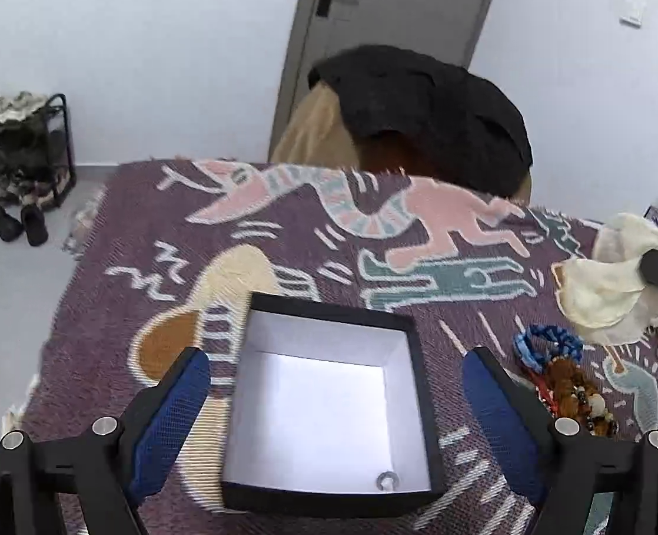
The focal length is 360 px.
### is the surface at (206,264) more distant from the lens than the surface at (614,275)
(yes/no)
Yes

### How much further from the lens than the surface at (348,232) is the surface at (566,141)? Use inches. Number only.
25

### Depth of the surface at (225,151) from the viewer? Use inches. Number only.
64

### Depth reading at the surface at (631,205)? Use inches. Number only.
31

